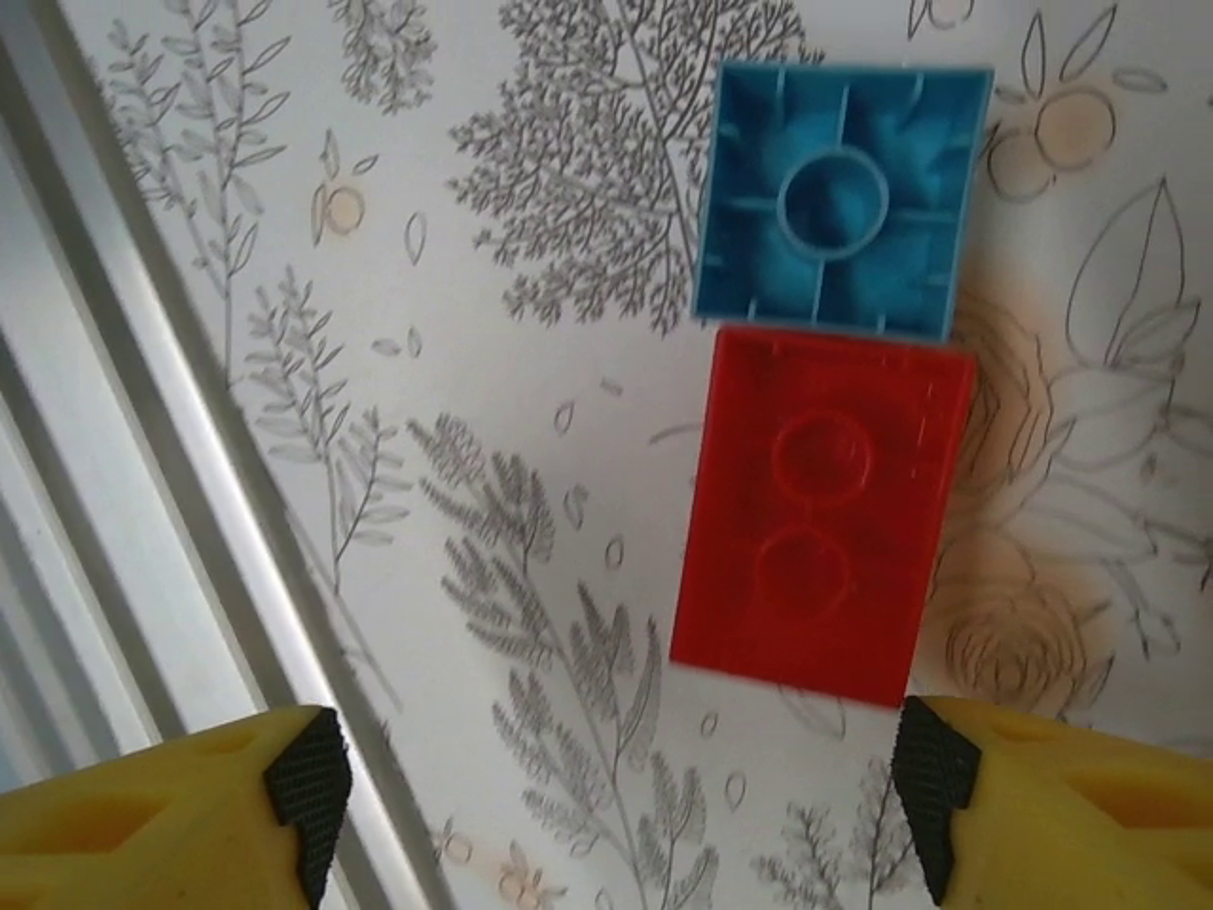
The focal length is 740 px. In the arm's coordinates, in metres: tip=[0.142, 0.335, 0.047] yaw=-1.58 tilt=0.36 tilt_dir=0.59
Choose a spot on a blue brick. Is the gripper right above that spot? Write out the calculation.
Blue brick: pixel (844, 200)
Going straight down, the gripper lands at: (663, 629)
Offset right in the image ≈ 0.026 m
Offset up in the image ≈ 0.067 m
Image right, in the arm's axes = (cos(yaw), sin(yaw)) = (cos(-1.58), sin(-1.58)) = (-0.009, -1.000)
Image up, in the arm's axes = (-sin(yaw), cos(yaw)) = (1.000, -0.009)
Move = offset right × image right + offset up × image up = 0.026 × (-0.009, -1.000) + 0.067 × (1.000, -0.009) = (0.067, -0.027) m
New position = tip + move = (0.142, 0.335) + (0.067, -0.027) = (0.209, 0.308) m
Distance to move = √(0.067² + (-0.027)²) = 0.072 m
Lined up (within 0.02 m)? 0.072 ≥ 0.02, so no
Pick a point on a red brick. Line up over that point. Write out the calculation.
Red brick: pixel (817, 512)
Going straight down, the gripper lands at: (663, 629)
Offset right in the image ≈ 0.024 m
Offset up in the image ≈ 0.026 m
Image right, in the arm's axes = (cos(yaw), sin(yaw)) = (cos(-1.58), sin(-1.58)) = (-0.009, -1.000)
Image up, in the arm's axes = (-sin(yaw), cos(yaw)) = (1.000, -0.009)
Move = offset right × image right + offset up × image up = 0.024 × (-0.009, -1.000) + 0.026 × (1.000, -0.009) = (0.026, -0.024) m
New position = tip + move = (0.142, 0.335) + (0.026, -0.024) = (0.168, 0.311) m
Distance to move = √(0.026² + (-0.024)²) = 0.035 m
Lined up already (within 0.02 m)? 0.035 ≥ 0.02, so no
